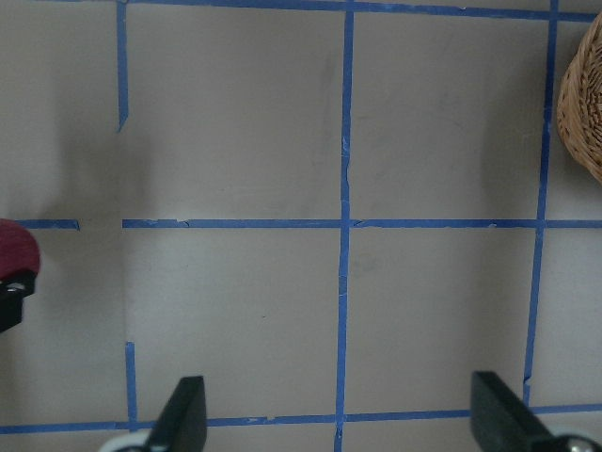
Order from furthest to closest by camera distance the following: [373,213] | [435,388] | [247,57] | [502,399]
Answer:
[435,388] → [373,213] → [247,57] → [502,399]

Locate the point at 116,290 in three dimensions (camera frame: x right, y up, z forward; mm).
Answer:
(-210, -72, 492)

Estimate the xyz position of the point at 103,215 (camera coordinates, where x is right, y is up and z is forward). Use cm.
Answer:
(-21.8, 1.2, 48.0)

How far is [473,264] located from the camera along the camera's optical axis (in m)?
0.52

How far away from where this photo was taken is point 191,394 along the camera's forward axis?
0.13m

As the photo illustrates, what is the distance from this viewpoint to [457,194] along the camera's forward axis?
510 millimetres

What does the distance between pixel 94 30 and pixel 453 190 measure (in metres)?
0.43

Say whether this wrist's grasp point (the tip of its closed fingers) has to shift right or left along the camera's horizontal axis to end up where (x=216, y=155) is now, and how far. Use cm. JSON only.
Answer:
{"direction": "left", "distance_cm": 10.7}

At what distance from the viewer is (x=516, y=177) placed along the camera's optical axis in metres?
0.51

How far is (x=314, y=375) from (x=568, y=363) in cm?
32.2

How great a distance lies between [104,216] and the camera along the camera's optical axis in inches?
18.92

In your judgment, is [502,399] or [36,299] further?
[36,299]

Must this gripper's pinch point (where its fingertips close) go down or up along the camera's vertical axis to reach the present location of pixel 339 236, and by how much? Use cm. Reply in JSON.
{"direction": "up", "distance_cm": 4.5}

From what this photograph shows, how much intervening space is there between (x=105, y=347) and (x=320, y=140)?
33.9 centimetres

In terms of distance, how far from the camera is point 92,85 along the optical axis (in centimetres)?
46.2

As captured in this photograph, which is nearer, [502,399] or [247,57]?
[502,399]

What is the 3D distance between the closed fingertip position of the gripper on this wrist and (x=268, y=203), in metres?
0.35

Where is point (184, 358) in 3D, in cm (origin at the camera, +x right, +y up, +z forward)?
(-13.7, -15.4, 50.9)

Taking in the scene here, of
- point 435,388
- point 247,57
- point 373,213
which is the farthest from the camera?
point 435,388

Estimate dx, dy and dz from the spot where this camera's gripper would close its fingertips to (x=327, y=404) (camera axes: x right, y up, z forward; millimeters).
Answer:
(18, -158, 370)

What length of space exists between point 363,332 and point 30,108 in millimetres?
443

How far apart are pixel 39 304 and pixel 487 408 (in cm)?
50.0

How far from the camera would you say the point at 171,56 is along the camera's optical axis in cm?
46.5

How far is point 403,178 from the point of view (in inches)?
19.78

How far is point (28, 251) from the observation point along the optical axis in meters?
0.38

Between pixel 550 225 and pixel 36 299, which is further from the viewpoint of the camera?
pixel 550 225

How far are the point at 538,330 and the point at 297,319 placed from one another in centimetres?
29.9
